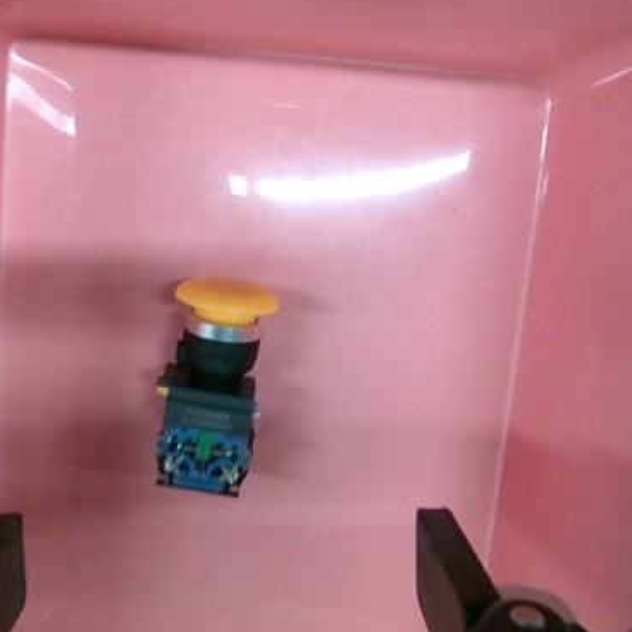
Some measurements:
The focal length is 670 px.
Q1. how far sideways is the pink bin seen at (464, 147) from the tool tip
Round it. Use a full sentence.
A1. With respect to the gripper tips, the lateral displacement of the pink bin is 9 centimeters to the right.

Q2. Determine if the end effector, advanced 6.6 centimeters along its pointing direction, would still be short of the pink bin. True or false?
A2. true

Q3. how much up/down does the arm need to go, in the gripper's frame, to face the pink bin straight on
Round it. Use a full sentence.
A3. On the wrist cam picture, the pink bin is away from where the fingers aim, vertically, by 10 centimeters up.

